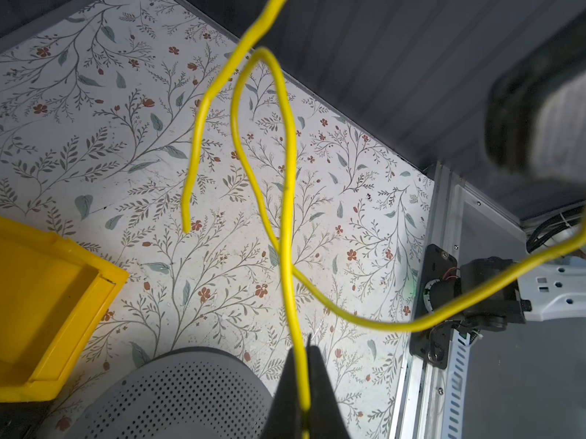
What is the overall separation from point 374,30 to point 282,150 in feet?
0.846

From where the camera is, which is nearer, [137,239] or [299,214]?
[137,239]

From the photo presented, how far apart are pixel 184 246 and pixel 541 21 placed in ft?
1.904

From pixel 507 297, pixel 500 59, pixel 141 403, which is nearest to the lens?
pixel 141 403

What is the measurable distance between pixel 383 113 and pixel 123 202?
0.518m

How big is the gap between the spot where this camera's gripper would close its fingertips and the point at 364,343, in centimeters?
32.9

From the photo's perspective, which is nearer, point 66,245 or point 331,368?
point 66,245

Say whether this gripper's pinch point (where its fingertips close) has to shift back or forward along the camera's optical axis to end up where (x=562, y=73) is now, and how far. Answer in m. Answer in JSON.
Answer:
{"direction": "back", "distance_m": 0.057}

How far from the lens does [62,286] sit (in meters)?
0.287

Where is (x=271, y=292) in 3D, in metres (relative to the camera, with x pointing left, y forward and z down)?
(0.029, 0.359, 0.098)

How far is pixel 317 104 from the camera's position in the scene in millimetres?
507

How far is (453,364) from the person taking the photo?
1.355 ft

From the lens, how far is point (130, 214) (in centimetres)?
33.6

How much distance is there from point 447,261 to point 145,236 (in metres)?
0.524

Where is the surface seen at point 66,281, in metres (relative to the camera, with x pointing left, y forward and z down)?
(0.256, 0.290, 0.066)

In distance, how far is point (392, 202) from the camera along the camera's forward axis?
485 mm

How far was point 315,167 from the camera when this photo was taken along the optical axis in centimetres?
45.5

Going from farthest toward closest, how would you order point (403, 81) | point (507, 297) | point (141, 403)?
point (403, 81) → point (507, 297) → point (141, 403)

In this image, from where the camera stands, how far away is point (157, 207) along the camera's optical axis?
0.349 m

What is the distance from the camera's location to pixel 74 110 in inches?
14.02

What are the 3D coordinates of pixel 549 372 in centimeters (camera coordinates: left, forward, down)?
(-51.6, 47.4, 28.7)

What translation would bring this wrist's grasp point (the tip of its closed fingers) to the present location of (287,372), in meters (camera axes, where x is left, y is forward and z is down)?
(0.005, -0.015, -0.005)

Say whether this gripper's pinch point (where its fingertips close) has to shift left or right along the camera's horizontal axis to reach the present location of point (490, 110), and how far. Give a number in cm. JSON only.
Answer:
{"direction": "right", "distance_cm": 3.6}

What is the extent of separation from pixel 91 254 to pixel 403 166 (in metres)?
0.540

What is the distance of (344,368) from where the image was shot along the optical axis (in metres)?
0.355

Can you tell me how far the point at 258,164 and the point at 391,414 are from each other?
41.3 cm

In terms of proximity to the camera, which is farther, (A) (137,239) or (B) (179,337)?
(A) (137,239)
